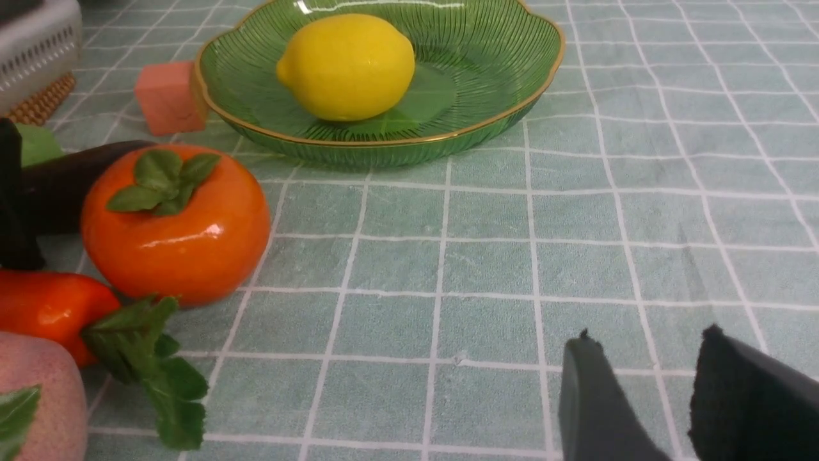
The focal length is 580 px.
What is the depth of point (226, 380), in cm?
26.3
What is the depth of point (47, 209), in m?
0.32
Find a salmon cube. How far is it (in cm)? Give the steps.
Pixel: (169, 95)
Edges: (165, 63), (175, 133)
Size in pixels = sqrt((175 - 165)^2 + (133 - 63)^2) = 71 px
Real size ≈ 4.7 cm
Distance from the camera = focal length * real size / size in pixels = 580 * 4.7 / 71 = 38.4 cm
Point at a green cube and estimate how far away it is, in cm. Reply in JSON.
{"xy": [36, 144], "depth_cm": 34.9}
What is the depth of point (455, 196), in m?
0.35
